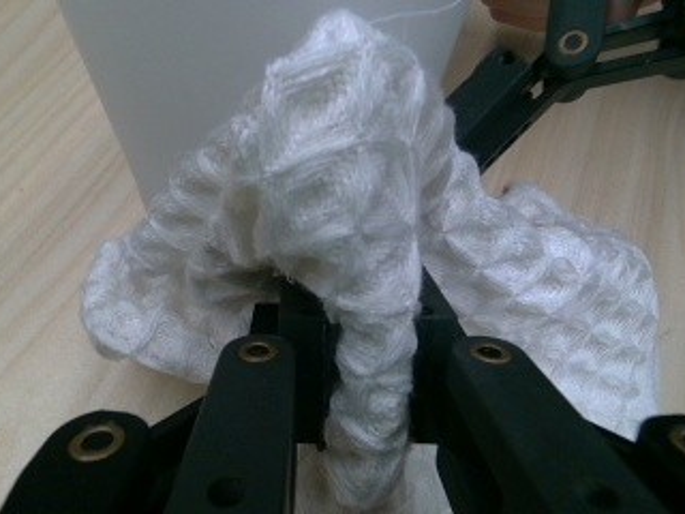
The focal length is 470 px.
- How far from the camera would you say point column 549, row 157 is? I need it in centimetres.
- Approximately 19.6 cm.
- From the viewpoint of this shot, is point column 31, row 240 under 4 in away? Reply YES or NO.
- NO.
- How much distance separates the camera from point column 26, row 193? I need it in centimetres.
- Approximately 16.2 cm.
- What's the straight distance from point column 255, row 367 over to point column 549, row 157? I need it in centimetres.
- Roughly 17.0 cm in a straight line.
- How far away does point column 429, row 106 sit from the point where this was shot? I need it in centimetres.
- I'd say 7.8 cm.
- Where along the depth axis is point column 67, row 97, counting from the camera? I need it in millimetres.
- Around 183 mm.
